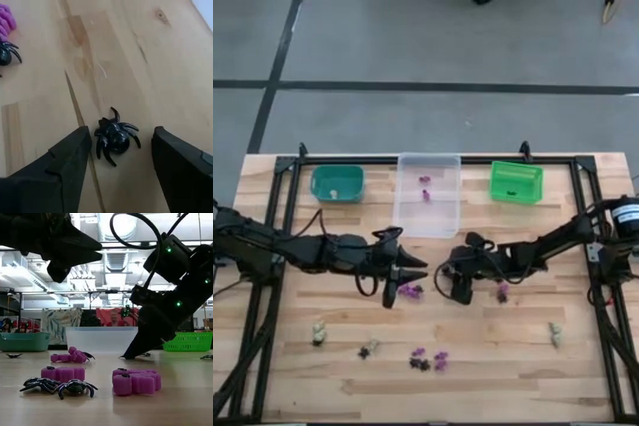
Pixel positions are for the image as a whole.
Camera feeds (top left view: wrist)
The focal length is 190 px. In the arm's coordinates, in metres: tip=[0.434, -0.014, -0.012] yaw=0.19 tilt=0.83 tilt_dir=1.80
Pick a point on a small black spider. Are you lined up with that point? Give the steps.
Small black spider: pixel (116, 137)
Where the gripper would land if it went straight down: (122, 139)
Gap right in the image ~ -0.003 m
Gap up in the image ~ 0.000 m
Image right, in the arm's axes = (cos(yaw), sin(yaw)) = (cos(0.19), sin(0.19)) = (0.982, 0.189)
Image up, in the arm's axes = (-sin(yaw), cos(yaw)) = (-0.189, 0.982)
Move = gap right * image right + gap up * image up = -0.003 * (0.982, 0.189) + 0.000 * (-0.189, 0.982) = (-0.003, -0.001) m
New position = tip + move = (0.434, -0.014) + (-0.003, -0.001) = (0.431, -0.015) m
Distance to move = sqrt((-0.003)**2 + (-0.001)**2) = 0.003 m
Lined up (within 0.02 m)? 0.003 < 0.02, so yes
